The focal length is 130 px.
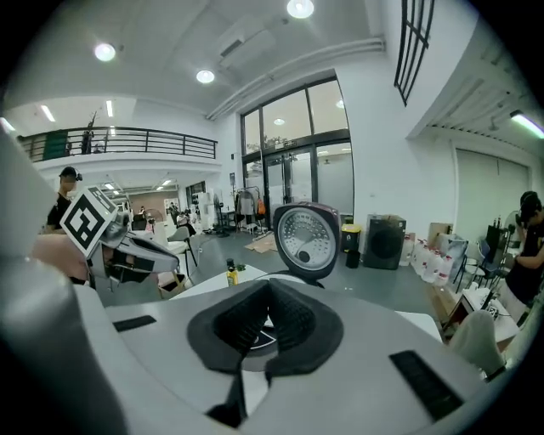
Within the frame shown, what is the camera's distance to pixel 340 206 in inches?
114.12

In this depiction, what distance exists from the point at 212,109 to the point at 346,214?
19.242ft

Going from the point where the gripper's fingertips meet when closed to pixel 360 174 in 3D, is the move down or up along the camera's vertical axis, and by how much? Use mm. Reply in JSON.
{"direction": "up", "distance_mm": 914}

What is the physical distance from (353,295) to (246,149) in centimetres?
495.3

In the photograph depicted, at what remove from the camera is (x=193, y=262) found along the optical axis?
2300mm

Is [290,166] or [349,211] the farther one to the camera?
[290,166]

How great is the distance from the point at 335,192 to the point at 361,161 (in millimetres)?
933

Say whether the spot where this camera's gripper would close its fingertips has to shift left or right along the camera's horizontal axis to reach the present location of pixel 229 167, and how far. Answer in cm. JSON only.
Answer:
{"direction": "left", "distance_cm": 145.2}

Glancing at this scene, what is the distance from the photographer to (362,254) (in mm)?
2250

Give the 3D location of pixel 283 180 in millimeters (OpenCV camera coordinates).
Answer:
(388, -1005, 3639)

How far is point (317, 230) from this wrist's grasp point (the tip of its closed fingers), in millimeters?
328

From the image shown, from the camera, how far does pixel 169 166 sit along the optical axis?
3.091 m

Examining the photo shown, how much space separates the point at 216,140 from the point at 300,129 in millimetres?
3430

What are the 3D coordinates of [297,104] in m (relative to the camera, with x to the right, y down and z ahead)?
(0.780, -3.213, 2.985)

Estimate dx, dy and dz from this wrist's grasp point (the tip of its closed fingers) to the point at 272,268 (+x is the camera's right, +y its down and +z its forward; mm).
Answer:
(48, 888, 2072)

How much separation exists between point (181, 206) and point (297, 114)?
8.315m

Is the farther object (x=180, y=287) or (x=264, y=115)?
(x=264, y=115)

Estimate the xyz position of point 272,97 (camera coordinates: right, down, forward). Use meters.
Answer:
(0.075, -3.787, 3.261)

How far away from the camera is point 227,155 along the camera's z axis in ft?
14.387

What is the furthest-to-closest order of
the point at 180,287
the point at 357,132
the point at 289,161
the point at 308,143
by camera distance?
the point at 289,161 > the point at 308,143 > the point at 357,132 > the point at 180,287

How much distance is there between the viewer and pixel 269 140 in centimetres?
371.4

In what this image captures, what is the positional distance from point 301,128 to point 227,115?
310.9 cm

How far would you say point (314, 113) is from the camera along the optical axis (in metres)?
2.779

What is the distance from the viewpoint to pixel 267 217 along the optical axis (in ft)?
13.644

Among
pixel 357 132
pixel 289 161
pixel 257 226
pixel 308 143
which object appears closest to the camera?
pixel 357 132

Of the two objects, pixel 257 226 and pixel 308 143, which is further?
pixel 257 226

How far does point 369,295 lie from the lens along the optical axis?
1.251 m
